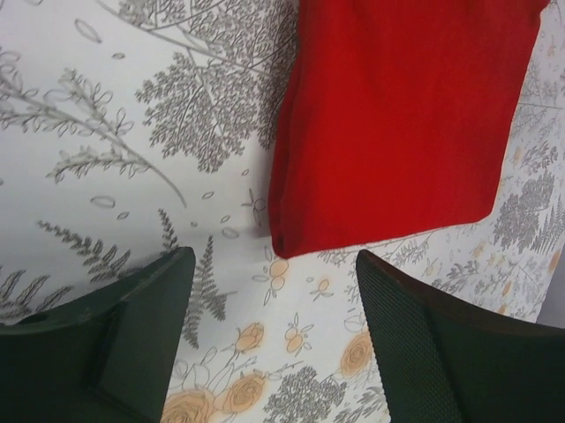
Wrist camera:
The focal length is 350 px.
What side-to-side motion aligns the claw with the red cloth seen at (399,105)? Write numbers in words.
Right: seven centimetres
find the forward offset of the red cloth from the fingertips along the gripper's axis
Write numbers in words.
Nine centimetres
